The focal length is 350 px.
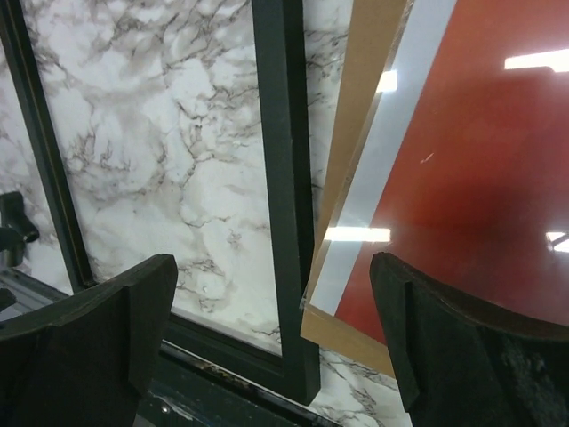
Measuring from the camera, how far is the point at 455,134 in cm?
16.2

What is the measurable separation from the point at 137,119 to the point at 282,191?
0.166 m

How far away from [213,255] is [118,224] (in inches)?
5.35

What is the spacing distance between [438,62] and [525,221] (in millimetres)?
83

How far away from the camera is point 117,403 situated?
97mm

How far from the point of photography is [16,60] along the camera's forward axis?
0.349 metres

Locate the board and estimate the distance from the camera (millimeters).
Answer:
[361, 88], 177 millimeters

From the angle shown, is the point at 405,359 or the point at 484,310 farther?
the point at 405,359

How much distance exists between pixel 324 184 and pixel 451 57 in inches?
3.70

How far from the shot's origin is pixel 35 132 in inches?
14.49

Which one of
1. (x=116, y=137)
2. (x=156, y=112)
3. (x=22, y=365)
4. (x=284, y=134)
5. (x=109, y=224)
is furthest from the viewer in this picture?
(x=109, y=224)

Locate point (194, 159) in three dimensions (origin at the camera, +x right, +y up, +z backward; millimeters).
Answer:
(-72, 43, -271)

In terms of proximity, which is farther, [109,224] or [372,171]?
[109,224]

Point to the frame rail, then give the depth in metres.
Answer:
(284, 196), 0.209 metres

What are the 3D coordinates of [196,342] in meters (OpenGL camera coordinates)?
(-0.083, -0.117, -0.320)

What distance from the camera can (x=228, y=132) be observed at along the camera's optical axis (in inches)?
9.59

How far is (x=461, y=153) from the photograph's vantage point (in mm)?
162

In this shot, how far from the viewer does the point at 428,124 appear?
6.57 inches

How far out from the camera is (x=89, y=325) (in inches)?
3.29
